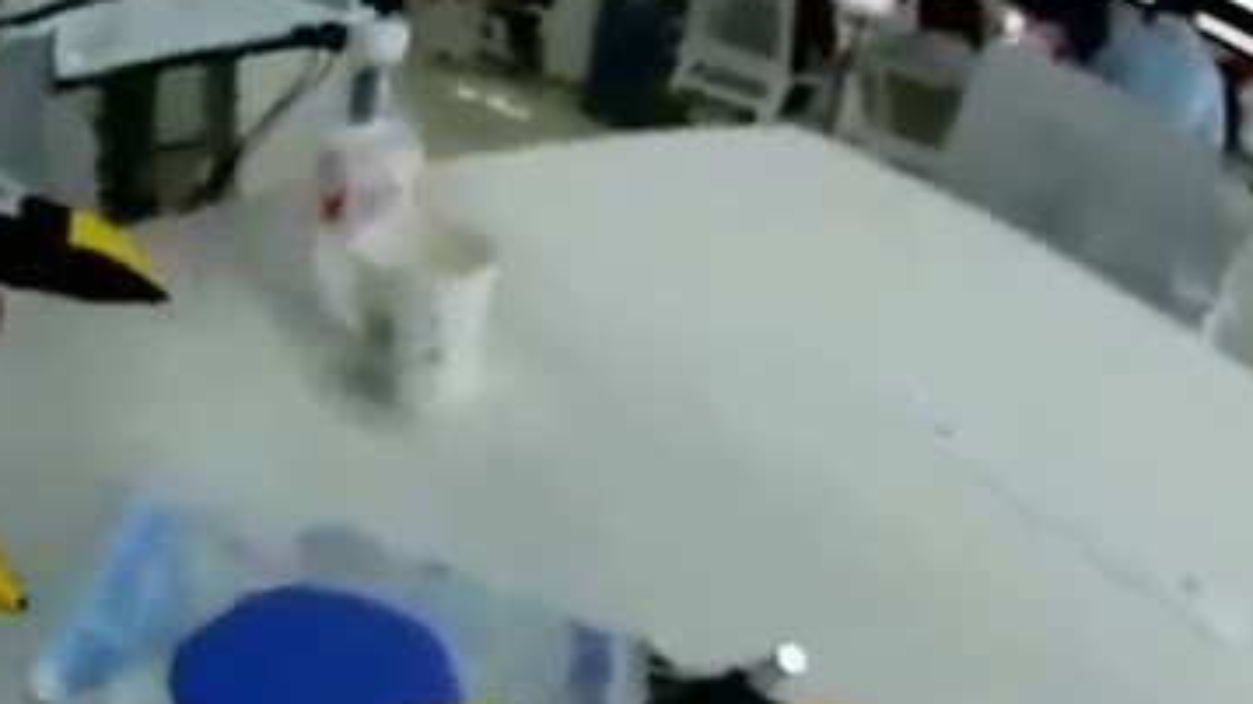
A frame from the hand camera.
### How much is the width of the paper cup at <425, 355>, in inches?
around 2.4 inches

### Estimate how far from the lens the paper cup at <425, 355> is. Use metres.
around 0.348 metres

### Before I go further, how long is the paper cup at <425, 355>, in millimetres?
around 103 millimetres

